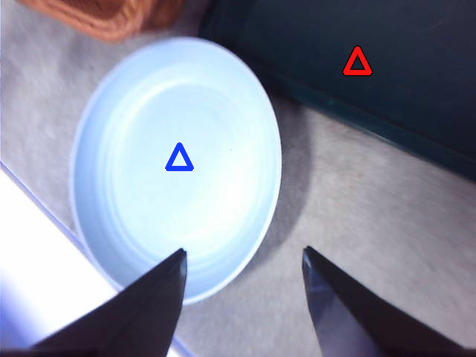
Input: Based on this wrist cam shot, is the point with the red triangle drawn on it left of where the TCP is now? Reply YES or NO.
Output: NO
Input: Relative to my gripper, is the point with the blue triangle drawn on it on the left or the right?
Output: left
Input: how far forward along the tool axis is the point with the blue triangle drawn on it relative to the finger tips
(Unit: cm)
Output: 16.3 cm
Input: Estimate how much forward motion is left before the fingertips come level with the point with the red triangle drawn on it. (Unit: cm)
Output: 12.3 cm
